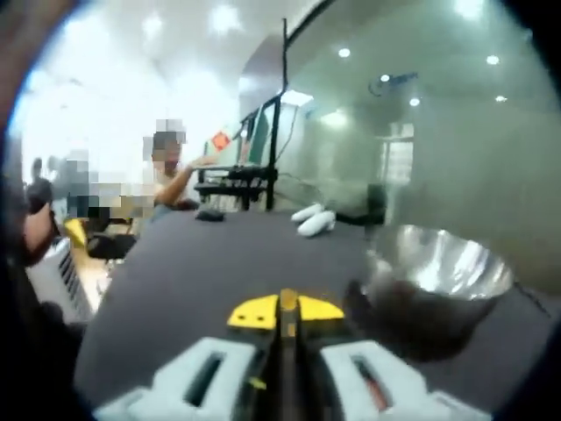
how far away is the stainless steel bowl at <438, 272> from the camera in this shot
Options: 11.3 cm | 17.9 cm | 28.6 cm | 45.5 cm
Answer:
17.9 cm
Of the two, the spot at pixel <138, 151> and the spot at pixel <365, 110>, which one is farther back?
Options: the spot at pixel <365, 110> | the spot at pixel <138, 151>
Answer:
the spot at pixel <138, 151>
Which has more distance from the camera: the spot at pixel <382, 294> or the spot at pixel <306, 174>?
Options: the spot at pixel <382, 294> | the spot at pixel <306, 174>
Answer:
the spot at pixel <306, 174>
